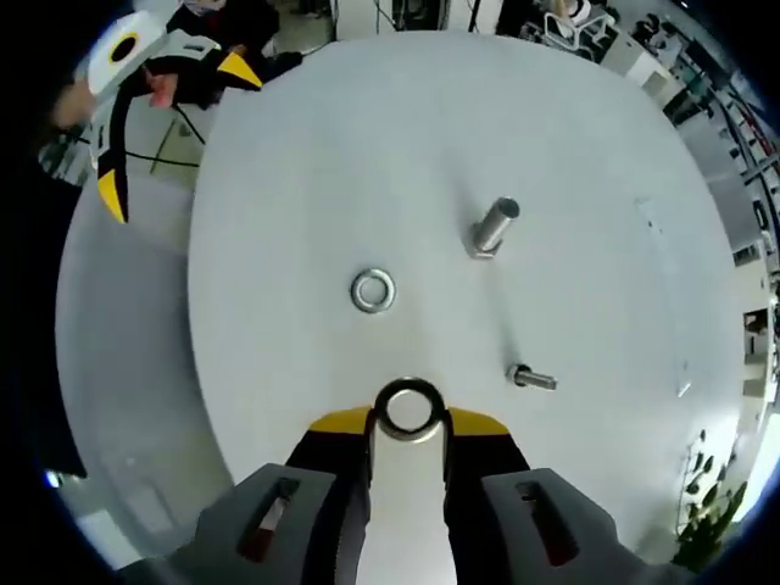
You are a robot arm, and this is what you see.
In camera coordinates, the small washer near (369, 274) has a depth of 21 cm.
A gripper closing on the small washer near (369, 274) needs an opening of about 4 cm.
